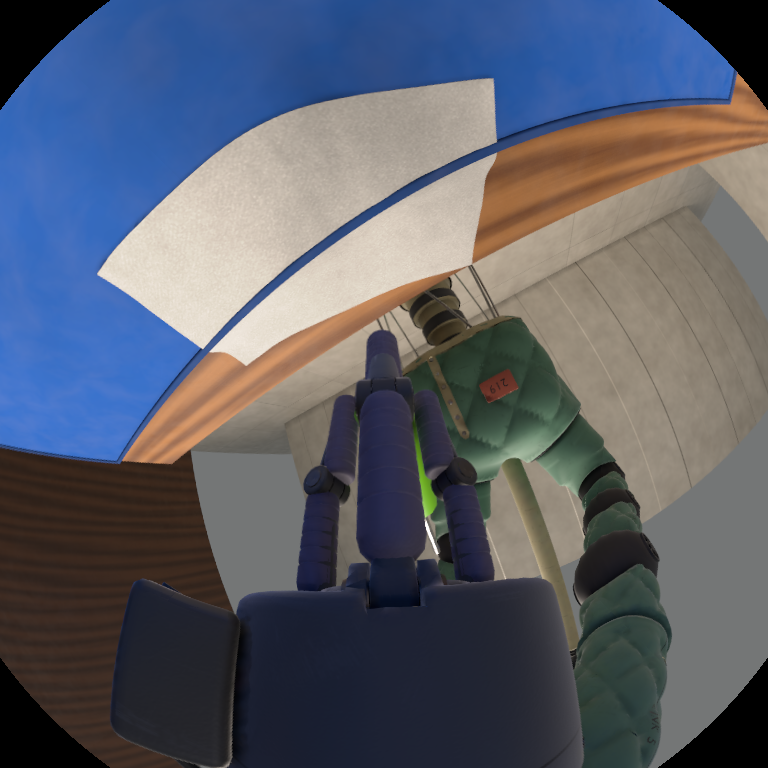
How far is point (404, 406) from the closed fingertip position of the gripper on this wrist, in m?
0.060

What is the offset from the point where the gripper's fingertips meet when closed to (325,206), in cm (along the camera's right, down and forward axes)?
(-3.8, -12.0, 2.2)

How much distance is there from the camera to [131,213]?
0.311 feet

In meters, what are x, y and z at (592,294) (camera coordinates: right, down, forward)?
(1.520, -0.652, 1.611)

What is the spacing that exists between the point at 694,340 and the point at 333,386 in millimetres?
2916

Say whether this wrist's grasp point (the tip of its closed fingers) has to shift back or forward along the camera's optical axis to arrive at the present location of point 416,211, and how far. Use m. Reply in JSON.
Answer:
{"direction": "forward", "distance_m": 0.062}

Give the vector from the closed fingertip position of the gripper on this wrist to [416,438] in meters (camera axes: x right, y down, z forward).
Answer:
(0.015, 0.020, 0.007)

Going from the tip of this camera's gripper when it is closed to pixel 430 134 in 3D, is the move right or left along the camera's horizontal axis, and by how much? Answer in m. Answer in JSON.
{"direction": "right", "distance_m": 0.028}

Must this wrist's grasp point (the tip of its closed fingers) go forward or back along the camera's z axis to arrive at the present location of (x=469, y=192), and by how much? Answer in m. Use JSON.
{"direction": "forward", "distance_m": 0.057}

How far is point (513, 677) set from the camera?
2.2 cm

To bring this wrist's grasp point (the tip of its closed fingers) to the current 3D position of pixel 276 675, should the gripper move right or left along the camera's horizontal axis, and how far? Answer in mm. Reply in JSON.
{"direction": "left", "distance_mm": 17}

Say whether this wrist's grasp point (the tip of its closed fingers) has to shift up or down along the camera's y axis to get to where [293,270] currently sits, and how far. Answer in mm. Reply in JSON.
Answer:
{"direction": "up", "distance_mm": 91}

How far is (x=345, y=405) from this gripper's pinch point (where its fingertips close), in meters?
0.021

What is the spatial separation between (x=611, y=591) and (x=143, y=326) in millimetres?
444

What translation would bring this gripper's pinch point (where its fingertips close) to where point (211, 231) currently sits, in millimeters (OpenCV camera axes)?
(-107, -101, 3)

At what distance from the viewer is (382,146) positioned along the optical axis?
4.97 inches

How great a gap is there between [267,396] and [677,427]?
297.6cm

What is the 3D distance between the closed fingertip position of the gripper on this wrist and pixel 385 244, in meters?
0.153

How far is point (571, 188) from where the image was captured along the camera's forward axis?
0.200 meters

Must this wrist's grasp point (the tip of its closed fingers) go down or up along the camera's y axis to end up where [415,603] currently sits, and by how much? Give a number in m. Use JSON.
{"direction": "down", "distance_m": 0.028}
